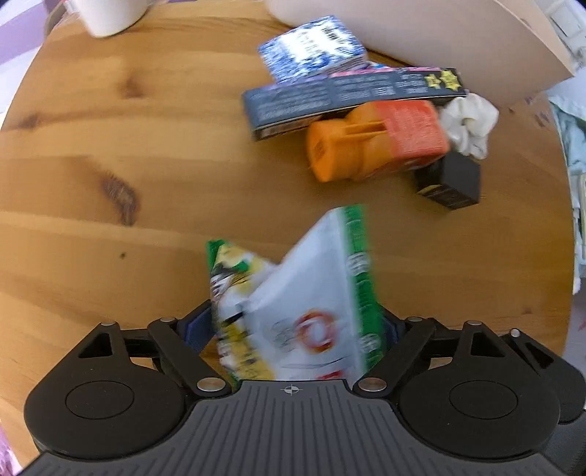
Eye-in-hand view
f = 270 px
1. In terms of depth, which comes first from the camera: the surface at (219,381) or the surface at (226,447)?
The surface at (226,447) is the nearer one.
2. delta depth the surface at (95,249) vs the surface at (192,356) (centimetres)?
8.0 centimeters.
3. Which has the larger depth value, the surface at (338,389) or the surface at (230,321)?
Looks like the surface at (230,321).
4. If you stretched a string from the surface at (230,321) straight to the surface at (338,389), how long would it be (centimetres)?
Just about 7.1 centimeters.
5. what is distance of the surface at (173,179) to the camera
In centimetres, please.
Roughly 16.8 centimeters.
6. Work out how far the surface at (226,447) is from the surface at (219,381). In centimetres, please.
2.3 centimeters
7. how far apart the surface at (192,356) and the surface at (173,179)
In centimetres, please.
I'd say 13.3 centimeters.
